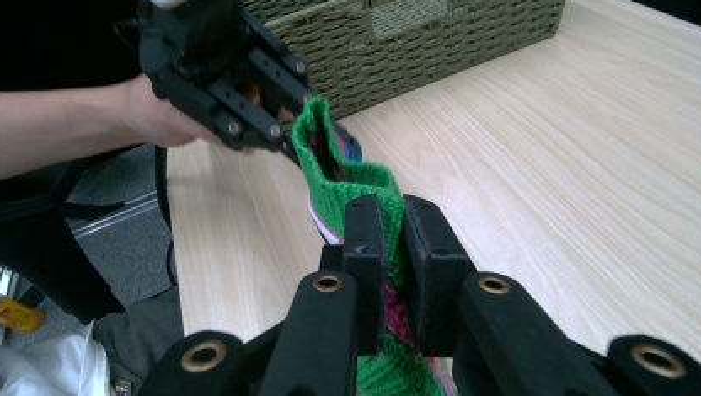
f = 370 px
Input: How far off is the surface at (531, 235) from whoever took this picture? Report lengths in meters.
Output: 0.280
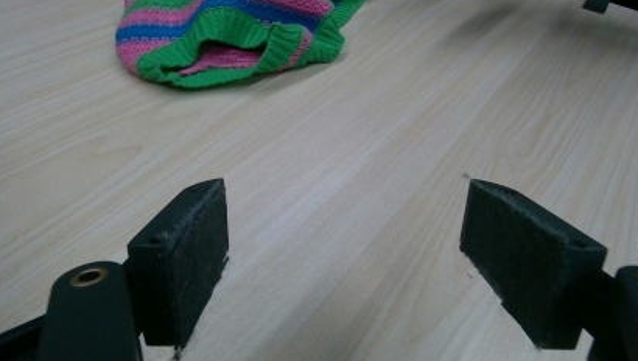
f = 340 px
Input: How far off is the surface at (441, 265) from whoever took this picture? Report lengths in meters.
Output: 0.155
